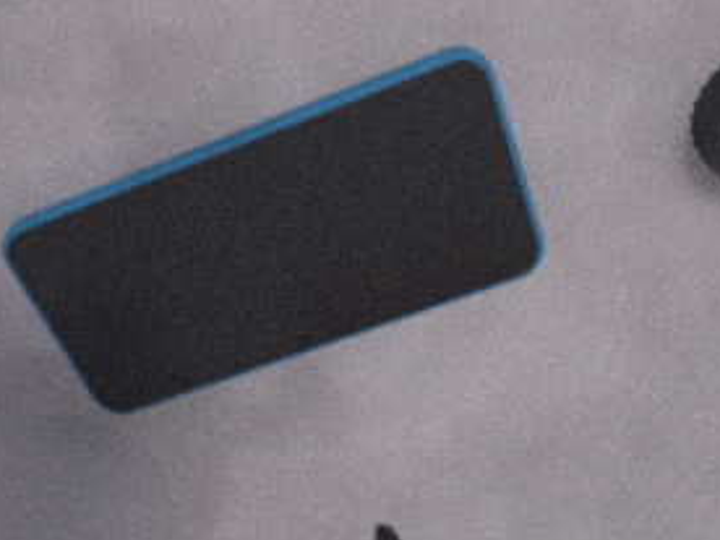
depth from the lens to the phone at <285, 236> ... 26 cm.
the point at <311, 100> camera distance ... 26 cm.
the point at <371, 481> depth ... 32 cm.
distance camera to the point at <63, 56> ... 25 cm.
